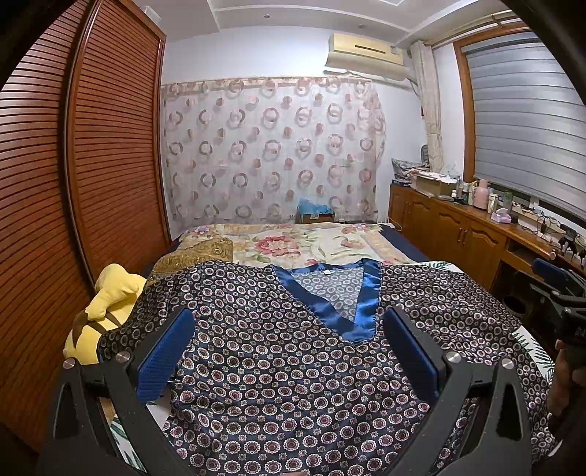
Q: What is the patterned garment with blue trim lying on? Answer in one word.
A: Bed
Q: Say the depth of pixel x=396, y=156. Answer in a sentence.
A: It's roughly 212.3 centimetres from the lens.
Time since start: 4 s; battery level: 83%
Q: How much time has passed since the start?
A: 4 seconds
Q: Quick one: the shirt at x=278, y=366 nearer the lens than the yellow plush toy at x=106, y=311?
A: yep
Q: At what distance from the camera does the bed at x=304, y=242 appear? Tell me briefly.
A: Around 133.2 centimetres.
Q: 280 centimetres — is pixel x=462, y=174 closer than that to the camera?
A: yep
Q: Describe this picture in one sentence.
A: A dark patterned garment with blue trim is spread out on a bed in a room with a slatted wooden wardrobe, a patterned curtain, an air conditioner and a long wooden cabinet, with black gripper fingers at the front.
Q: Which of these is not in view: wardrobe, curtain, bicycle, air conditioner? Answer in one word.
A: Bicycle
